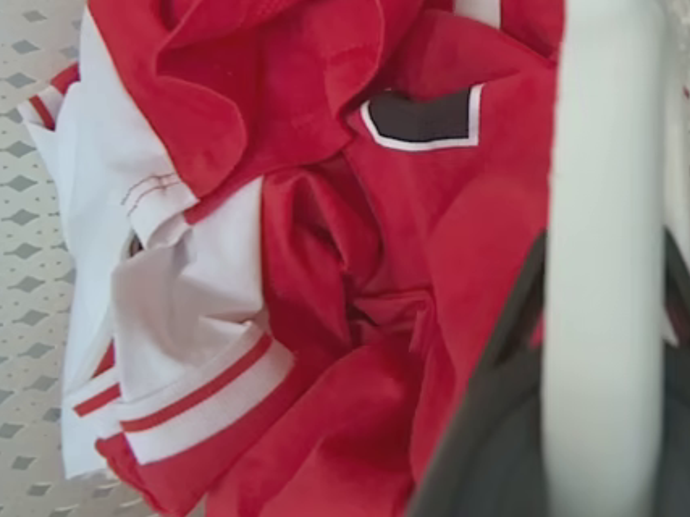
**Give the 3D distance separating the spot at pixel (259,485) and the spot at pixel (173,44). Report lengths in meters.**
0.111 m

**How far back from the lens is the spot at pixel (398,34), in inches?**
7.7 in

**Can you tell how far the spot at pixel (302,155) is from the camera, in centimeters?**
22.0 cm

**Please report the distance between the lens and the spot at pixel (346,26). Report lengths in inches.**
8.2 in

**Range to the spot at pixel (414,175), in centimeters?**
20.2 cm

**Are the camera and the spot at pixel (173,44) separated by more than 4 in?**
yep

